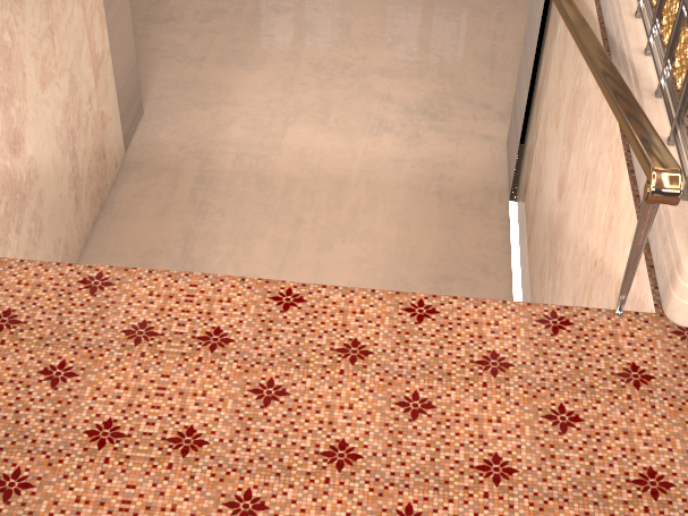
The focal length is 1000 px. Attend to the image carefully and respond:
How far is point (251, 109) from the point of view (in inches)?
436

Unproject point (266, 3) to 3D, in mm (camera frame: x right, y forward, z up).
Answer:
(-980, 13023, 3228)

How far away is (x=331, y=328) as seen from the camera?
163 inches

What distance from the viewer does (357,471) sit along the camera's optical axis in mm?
3559

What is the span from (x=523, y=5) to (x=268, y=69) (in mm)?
3718

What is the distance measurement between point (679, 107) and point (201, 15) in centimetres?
901

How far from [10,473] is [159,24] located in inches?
384

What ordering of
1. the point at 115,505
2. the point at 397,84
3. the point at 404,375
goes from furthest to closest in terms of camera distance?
the point at 397,84, the point at 404,375, the point at 115,505

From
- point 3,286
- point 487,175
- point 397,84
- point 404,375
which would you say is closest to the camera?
point 404,375

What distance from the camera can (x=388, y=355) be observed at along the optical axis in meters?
4.02

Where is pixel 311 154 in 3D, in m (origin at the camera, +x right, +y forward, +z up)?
(-0.34, 10.43, 1.06)

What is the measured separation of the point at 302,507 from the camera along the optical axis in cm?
343

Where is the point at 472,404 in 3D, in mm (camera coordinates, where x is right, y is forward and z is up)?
(496, 3825, -565)

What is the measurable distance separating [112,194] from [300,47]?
3.51 metres

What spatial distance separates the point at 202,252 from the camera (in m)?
9.16

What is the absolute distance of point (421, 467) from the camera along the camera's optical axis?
358 cm

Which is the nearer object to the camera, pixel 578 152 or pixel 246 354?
pixel 246 354

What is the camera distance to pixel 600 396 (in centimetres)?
387

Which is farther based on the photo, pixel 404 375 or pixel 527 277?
pixel 527 277

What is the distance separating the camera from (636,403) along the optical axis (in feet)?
12.6

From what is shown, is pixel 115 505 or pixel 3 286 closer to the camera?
pixel 115 505

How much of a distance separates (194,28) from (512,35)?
3926 millimetres

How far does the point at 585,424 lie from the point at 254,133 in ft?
24.4
